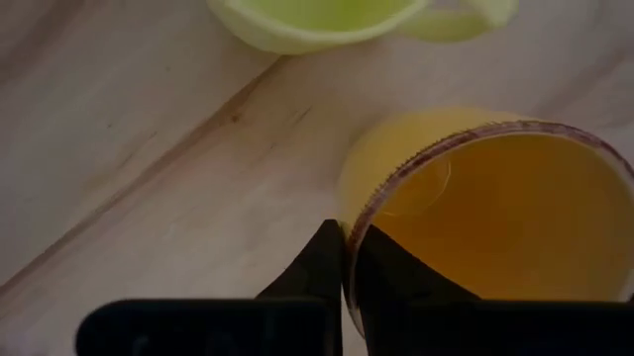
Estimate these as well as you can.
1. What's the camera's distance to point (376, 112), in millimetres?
182 mm
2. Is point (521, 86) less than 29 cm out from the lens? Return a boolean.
true
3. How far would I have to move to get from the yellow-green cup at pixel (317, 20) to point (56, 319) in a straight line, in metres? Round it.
0.22 m
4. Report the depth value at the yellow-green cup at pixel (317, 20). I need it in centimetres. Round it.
16 cm
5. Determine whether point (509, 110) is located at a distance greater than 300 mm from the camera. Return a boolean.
false
